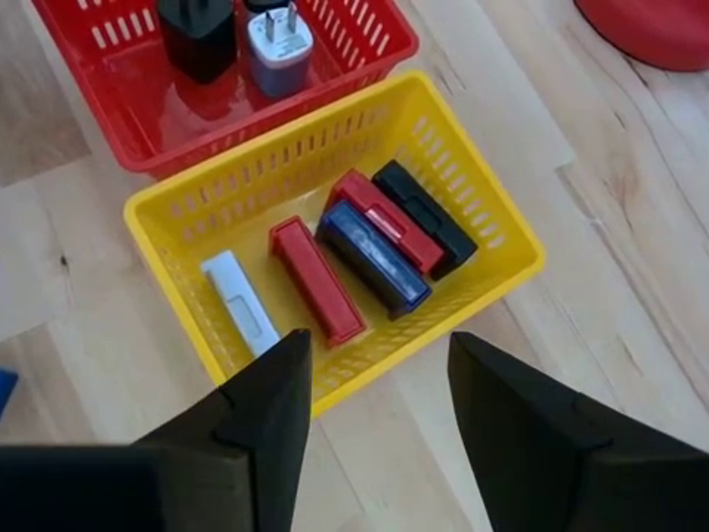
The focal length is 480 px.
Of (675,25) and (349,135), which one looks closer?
(349,135)

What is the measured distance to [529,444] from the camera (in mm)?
72

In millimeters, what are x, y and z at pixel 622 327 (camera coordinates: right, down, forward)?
(157, 36, 286)

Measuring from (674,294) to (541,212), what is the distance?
9.6 cm

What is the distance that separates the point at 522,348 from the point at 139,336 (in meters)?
0.203

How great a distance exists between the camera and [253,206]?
246mm

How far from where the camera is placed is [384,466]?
24.1 cm

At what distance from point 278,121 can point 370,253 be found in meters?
0.074

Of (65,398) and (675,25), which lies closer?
(65,398)

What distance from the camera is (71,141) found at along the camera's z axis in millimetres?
251

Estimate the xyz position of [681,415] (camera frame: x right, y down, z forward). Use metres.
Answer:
(0.187, 0.086, 0.279)

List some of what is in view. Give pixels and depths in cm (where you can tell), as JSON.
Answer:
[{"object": "red tray", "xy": [86, 59]}, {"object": "yellow tray", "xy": [160, 222], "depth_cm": 20.8}]

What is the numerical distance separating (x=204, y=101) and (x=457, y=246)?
0.161 meters

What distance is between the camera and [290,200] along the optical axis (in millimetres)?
263

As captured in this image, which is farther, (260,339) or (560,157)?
(560,157)

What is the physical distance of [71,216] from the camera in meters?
0.241

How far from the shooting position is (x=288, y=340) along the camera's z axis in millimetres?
99

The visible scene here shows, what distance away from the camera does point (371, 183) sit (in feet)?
0.780
